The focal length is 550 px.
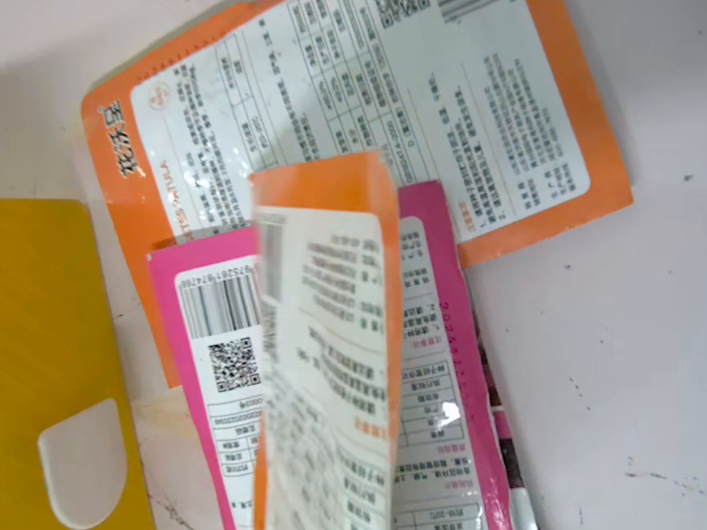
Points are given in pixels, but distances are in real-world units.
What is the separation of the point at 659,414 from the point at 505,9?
132 millimetres

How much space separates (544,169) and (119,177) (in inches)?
6.05

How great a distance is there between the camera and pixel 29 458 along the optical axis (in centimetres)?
18.7

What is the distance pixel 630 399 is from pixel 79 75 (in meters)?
0.234

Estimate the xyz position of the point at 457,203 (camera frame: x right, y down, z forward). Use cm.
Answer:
(3.5, -1.9, 17.9)

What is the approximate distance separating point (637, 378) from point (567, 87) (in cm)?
9.0

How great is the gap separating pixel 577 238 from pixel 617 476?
76 millimetres

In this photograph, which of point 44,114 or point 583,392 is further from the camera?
point 44,114

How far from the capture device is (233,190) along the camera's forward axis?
0.637 ft

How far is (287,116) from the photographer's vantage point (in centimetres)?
19.1

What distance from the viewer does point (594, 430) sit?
0.587 feet

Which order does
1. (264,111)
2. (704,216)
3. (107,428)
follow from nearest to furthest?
(704,216), (264,111), (107,428)

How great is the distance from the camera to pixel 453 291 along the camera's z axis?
17.3 cm

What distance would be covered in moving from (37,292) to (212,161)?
0.075 metres

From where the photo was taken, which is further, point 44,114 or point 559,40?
point 44,114

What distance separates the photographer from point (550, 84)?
170 mm

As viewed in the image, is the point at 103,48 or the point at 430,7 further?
the point at 103,48

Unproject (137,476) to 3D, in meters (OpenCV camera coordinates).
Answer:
(-0.089, 0.082, 0.231)

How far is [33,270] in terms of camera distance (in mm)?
197

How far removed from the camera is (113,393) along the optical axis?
22.6 cm

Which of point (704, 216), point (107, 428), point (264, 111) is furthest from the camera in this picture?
point (107, 428)

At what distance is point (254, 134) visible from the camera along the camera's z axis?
19.3 centimetres

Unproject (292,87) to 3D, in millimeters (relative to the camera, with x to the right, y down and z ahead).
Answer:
(-21, -57, 190)
